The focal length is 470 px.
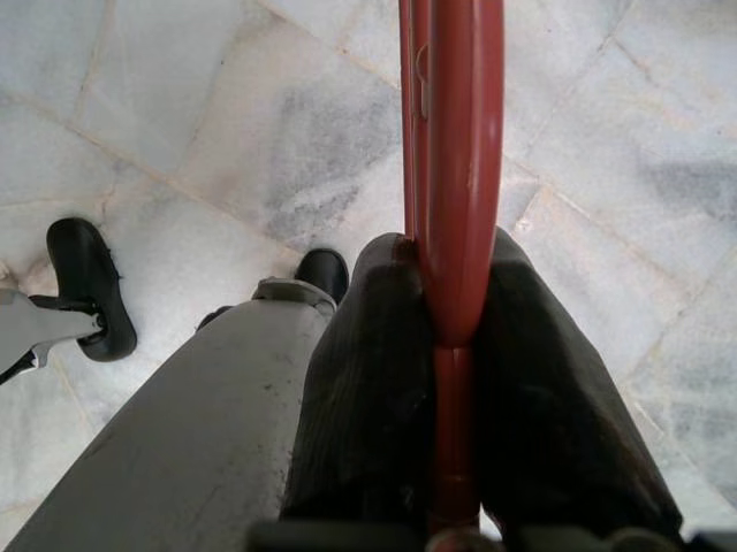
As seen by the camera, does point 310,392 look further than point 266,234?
No

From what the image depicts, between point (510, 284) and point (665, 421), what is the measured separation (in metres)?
0.773

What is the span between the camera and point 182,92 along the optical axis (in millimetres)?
590

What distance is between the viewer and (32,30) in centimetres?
57.2

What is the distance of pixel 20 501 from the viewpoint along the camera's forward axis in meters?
0.670

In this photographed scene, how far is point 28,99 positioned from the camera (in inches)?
22.90

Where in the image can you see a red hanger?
(451, 151)

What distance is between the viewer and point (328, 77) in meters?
0.596

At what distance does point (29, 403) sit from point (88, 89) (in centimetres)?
43.8

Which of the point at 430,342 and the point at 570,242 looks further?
the point at 570,242

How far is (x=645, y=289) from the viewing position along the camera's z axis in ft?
2.142

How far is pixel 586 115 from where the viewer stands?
24.25 inches

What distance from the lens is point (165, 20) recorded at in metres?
0.577

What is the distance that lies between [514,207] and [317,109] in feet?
0.955

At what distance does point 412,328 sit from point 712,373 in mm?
798

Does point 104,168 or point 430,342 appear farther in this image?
point 104,168

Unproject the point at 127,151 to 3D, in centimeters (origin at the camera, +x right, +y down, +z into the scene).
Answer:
(-31.0, -15.4, 59.5)

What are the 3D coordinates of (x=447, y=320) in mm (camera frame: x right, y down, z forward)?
(10, 7, 63)
